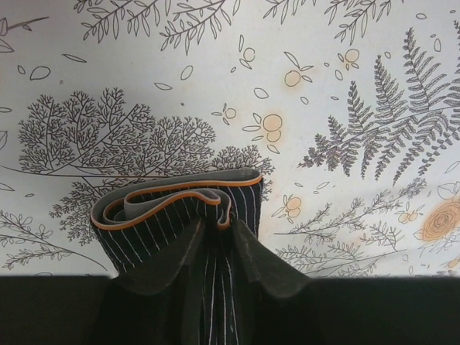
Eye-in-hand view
Q: Relative to the hand, does the striped cloth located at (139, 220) fall on the left or right?
A: Left.
Q: How far does the striped cloth lie from the point of view of this shot? Round it.
A: 5in.
